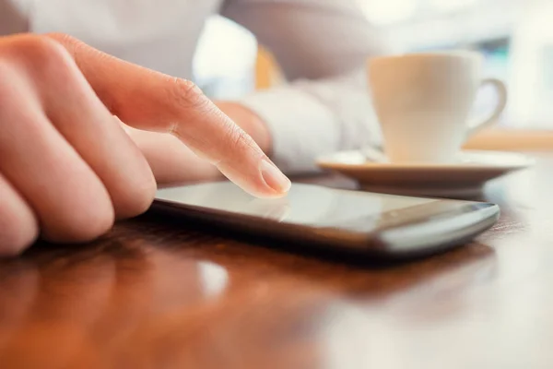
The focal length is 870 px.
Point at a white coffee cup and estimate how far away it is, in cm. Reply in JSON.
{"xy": [429, 102], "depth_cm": 49.7}
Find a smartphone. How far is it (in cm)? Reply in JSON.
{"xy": [337, 218], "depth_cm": 31.6}
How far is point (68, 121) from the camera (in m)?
0.331
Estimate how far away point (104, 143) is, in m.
0.334
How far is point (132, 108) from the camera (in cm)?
34.4
